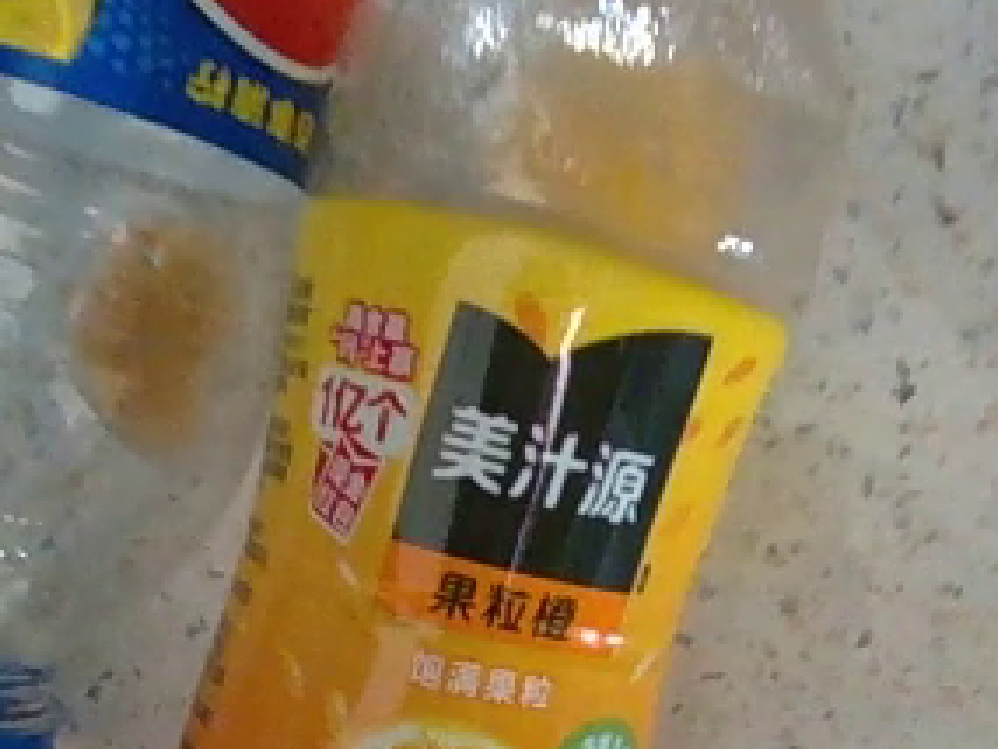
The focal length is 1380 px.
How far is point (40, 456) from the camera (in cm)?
17.3
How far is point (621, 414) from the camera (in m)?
0.152
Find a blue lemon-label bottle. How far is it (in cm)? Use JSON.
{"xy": [29, 243], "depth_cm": 16.5}
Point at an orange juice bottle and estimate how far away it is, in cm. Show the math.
Location: (558, 236)
Endpoints: (280, 409), (709, 525)
Apparent span = √((709 - 280)² + (525 - 409)²) = 444 px
Real span ≈ 5.2 cm
Distance = focal length · real span / apparent span = 1380 · 5.2 / 444 = 16.2 cm
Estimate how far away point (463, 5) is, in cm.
15.8
